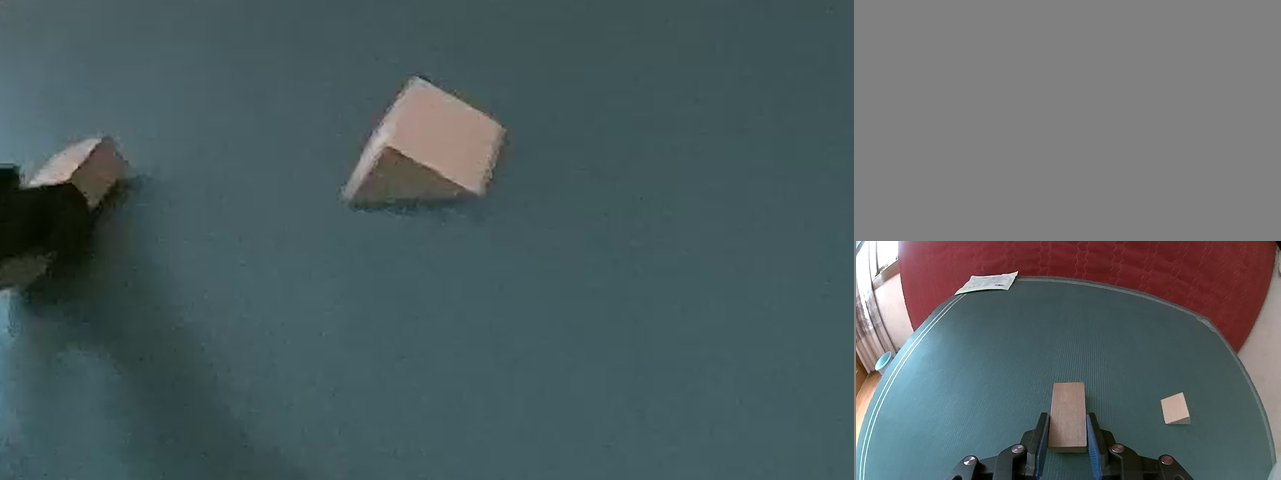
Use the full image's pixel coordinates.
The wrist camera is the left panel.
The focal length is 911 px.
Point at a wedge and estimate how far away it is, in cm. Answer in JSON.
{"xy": [432, 147], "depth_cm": 23.5}
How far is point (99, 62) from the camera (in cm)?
36.4
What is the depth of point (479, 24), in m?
0.31
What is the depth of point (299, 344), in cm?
21.5
